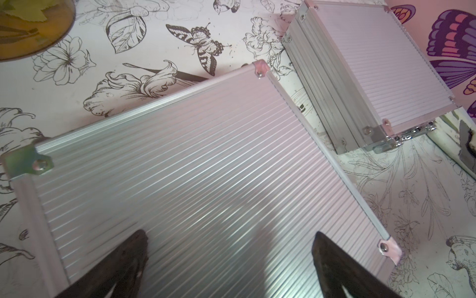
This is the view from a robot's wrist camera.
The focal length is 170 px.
To point right at the case at x=210, y=168, I need to shift 14 millimeters to the left and 19 millimeters up.
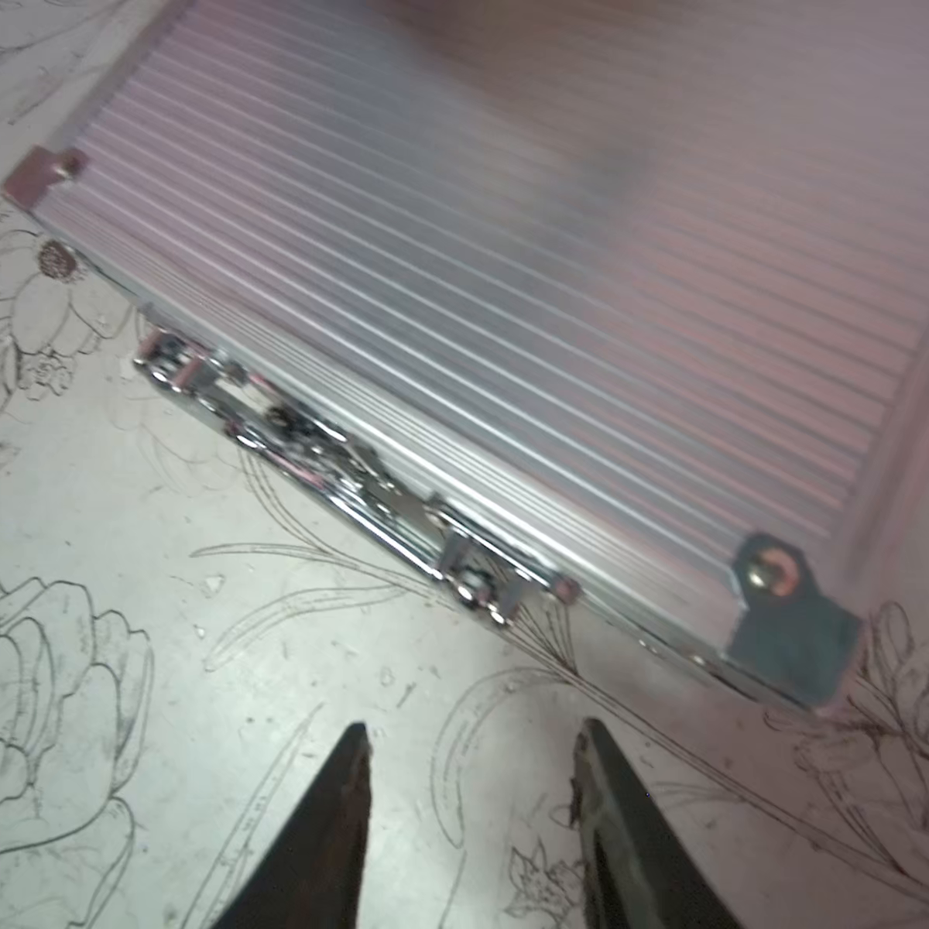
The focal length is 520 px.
To point right at the chrome latch at x=337, y=472, I need to shift 35 millimeters to the left and 26 millimeters up.
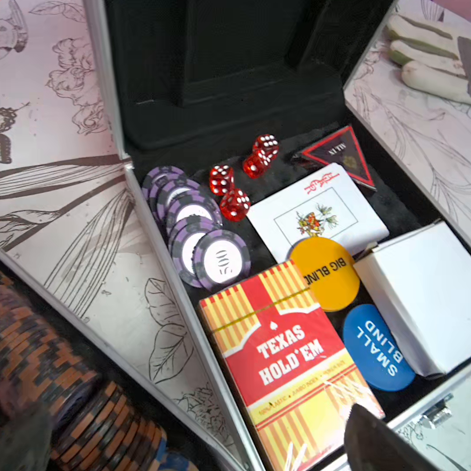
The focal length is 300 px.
To point right at the case at x=219, y=69, I need to shift 15 millimeters to the right and 102 millimeters up.
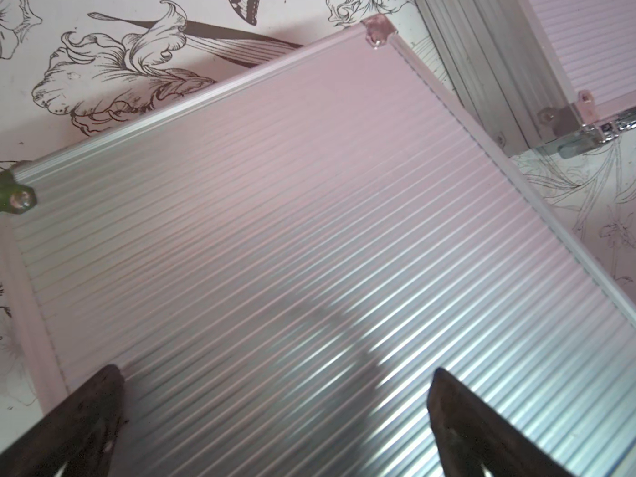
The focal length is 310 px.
To point right at the case at x=298, y=242, I need to shift 9 millimeters to the right and 22 millimeters up.
